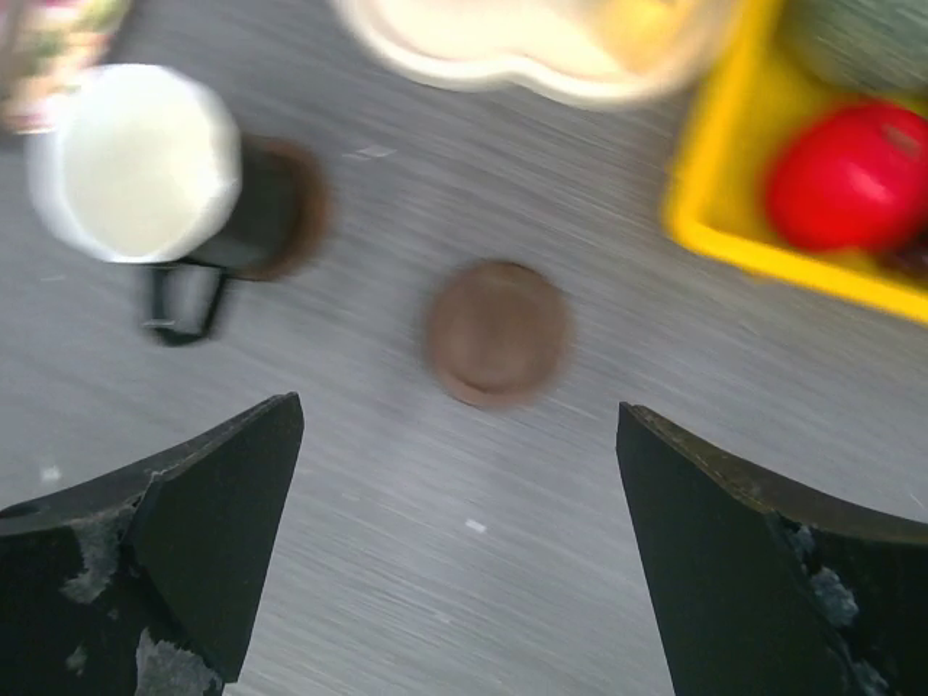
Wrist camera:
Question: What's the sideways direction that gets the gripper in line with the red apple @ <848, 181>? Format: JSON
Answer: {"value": "right"}

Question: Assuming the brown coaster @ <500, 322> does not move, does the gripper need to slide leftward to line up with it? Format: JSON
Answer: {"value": false}

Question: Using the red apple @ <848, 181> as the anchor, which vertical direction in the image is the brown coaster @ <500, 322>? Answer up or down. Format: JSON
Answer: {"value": "down"}

